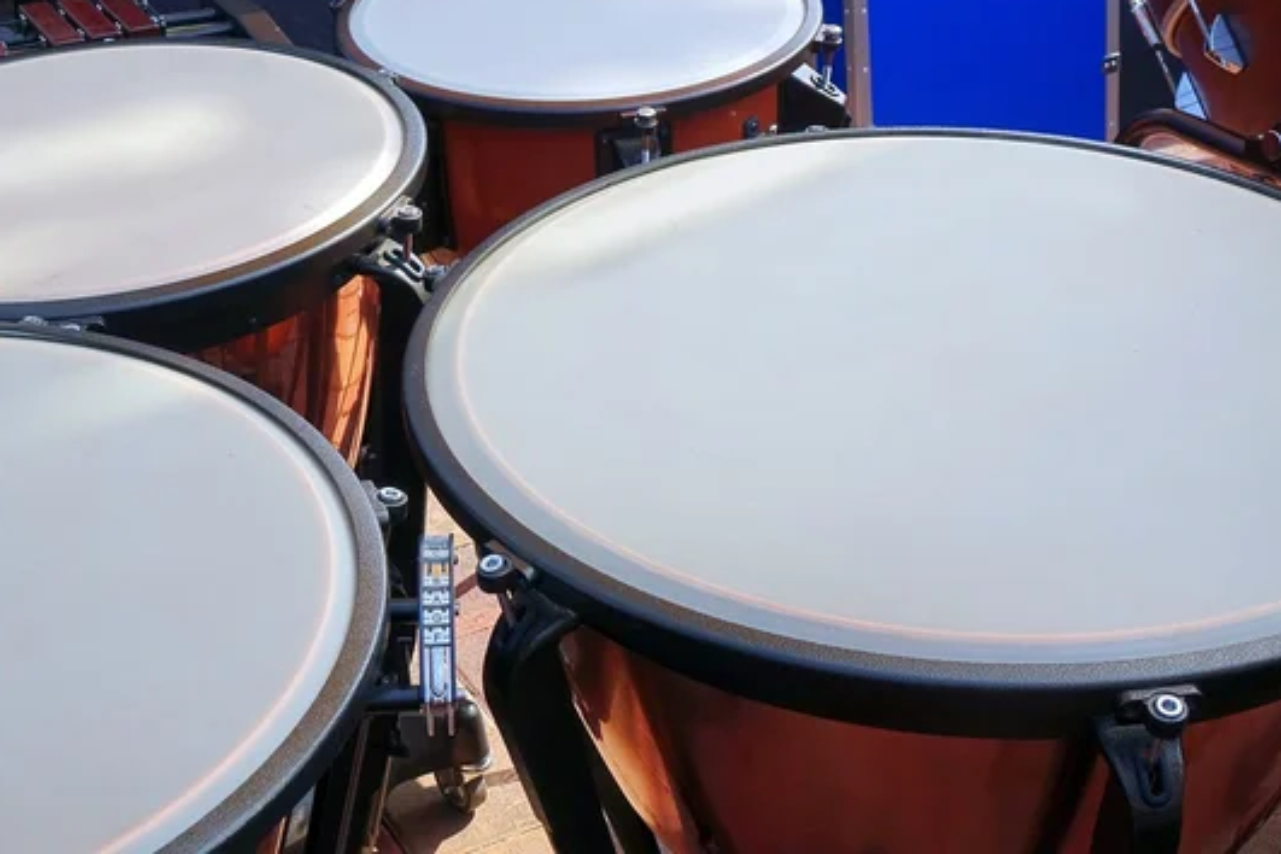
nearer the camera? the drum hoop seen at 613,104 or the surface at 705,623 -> The surface at 705,623.
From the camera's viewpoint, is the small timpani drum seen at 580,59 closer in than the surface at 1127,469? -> No.
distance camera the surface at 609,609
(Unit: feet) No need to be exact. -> Around 6 feet.
